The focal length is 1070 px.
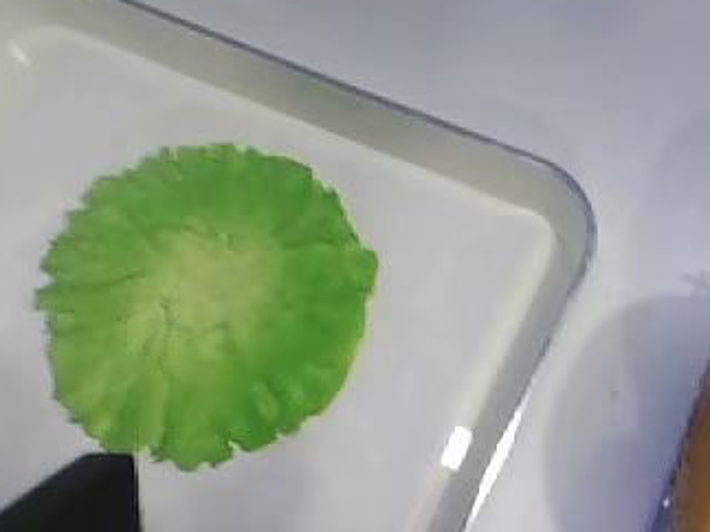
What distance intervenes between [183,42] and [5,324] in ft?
0.388

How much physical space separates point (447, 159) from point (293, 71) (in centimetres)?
6.2

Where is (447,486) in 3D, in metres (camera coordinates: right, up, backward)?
(0.030, -0.072, -0.345)

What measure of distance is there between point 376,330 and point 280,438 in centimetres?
4.8

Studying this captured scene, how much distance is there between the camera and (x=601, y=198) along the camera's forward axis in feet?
1.207

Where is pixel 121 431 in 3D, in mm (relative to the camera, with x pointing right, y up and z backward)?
(-78, -56, -371)

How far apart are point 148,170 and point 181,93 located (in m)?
0.034

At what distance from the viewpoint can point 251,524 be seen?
0.353 meters

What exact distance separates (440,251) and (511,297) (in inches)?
1.17

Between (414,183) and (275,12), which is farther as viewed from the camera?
(275,12)

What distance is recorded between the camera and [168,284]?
384mm

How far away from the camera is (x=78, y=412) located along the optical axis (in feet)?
1.235

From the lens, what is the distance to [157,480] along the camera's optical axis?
36.4cm

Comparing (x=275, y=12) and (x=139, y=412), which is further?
(x=275, y=12)

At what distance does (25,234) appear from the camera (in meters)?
0.404

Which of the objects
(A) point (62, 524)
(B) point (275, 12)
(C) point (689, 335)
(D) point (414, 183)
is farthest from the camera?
(B) point (275, 12)

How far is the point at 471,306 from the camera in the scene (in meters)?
0.362

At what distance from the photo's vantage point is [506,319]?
35.9 centimetres

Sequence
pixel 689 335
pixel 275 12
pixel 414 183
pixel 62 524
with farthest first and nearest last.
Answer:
pixel 275 12, pixel 414 183, pixel 689 335, pixel 62 524

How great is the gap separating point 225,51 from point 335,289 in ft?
0.313

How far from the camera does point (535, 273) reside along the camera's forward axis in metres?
0.362

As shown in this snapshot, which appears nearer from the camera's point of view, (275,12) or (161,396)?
(161,396)

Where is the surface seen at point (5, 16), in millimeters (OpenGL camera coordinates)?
(-131, 94, -426)
